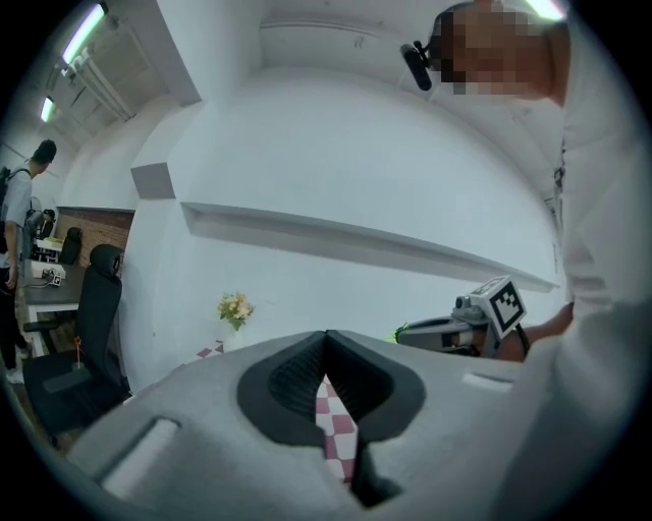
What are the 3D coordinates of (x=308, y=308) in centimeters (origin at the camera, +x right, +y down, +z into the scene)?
(-9.4, 26.6, 79.3)

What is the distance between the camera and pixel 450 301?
87.8 cm

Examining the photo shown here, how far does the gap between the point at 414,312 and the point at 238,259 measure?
107.7 centimetres

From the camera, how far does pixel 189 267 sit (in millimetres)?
750

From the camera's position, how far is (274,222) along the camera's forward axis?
32.50 inches

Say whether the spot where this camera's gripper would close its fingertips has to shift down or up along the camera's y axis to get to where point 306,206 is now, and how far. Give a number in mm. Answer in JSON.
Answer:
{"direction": "up", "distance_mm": 299}

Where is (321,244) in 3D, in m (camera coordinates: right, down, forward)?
(-0.025, -0.079, 0.837)

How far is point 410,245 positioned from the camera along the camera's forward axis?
2.805ft

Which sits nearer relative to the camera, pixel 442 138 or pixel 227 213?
pixel 227 213

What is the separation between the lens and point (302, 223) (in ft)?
2.574

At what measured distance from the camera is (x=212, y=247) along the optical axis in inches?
30.62

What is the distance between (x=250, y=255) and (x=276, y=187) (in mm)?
389

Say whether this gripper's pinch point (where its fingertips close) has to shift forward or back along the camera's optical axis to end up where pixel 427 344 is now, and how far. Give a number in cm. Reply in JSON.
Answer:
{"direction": "forward", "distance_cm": 6.5}

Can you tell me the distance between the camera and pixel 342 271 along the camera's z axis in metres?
0.832

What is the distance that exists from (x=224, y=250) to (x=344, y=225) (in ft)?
2.228

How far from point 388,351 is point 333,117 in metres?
1.178

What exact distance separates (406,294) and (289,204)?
0.825 meters

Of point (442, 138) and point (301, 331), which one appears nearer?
point (301, 331)

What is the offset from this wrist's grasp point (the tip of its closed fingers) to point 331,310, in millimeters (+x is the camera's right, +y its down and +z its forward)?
(23, 226, 692)

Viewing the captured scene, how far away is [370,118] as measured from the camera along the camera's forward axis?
0.795 m

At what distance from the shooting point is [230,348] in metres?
0.595

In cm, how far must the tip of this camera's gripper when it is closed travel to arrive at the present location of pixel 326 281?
71.1

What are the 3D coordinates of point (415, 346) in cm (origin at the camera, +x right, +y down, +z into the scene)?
(12.9, 12.7, 18.6)

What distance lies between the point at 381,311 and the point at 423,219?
56.5 cm

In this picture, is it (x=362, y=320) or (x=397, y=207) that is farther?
(x=362, y=320)
